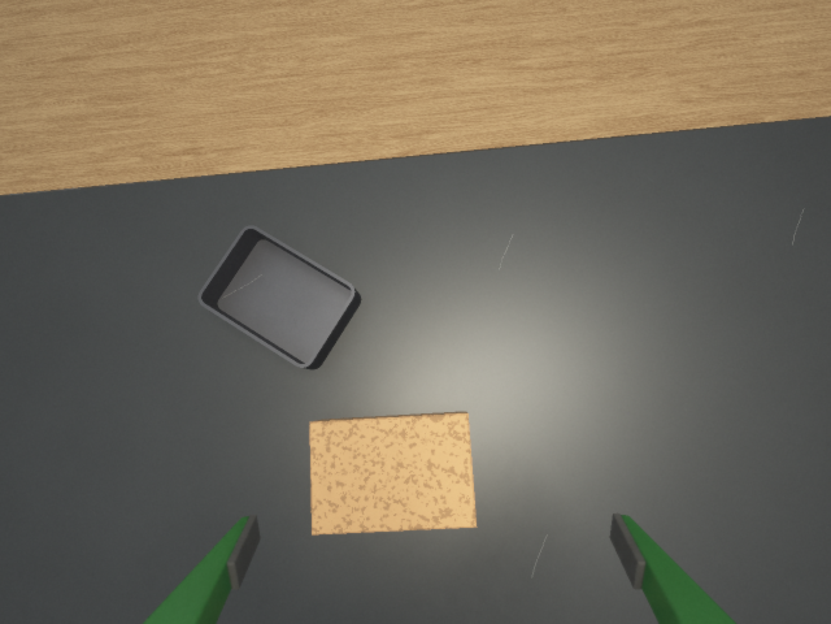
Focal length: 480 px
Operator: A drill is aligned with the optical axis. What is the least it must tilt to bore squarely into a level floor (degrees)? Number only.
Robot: 10
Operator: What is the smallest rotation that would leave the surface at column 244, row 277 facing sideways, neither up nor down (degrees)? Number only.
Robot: 89
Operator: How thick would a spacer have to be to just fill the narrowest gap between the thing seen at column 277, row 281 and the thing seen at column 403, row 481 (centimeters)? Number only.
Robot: 2.6
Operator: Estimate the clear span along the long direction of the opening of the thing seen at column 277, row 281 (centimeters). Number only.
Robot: 6.5
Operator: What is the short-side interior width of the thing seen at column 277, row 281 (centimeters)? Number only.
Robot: 4.5
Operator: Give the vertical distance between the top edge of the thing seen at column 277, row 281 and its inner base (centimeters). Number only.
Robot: 1.8
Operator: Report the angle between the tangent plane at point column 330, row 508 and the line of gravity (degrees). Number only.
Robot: 90
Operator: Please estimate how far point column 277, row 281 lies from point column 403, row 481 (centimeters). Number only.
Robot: 12.4
